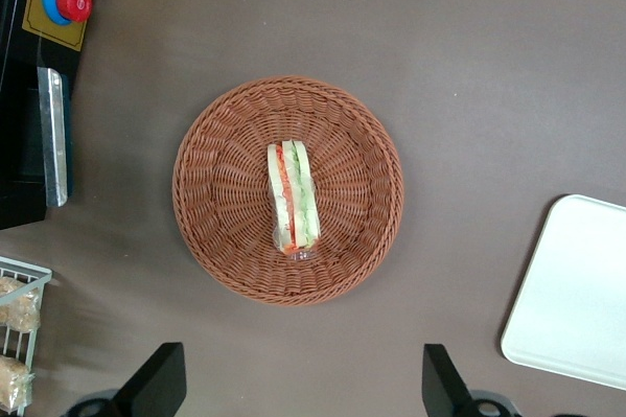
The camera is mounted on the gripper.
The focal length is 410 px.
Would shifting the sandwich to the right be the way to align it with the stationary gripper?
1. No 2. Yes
2.
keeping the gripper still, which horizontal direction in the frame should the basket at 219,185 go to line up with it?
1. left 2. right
2.
